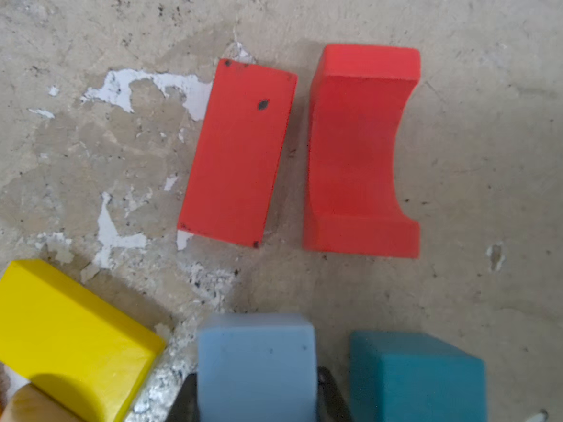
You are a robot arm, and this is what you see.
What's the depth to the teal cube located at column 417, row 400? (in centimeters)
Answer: 9.1
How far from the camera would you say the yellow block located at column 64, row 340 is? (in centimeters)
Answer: 10.0
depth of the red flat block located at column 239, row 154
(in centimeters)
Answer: 11.0
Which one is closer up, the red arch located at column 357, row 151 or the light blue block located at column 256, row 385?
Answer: light blue block
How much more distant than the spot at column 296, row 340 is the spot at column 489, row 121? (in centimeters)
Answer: 5.2
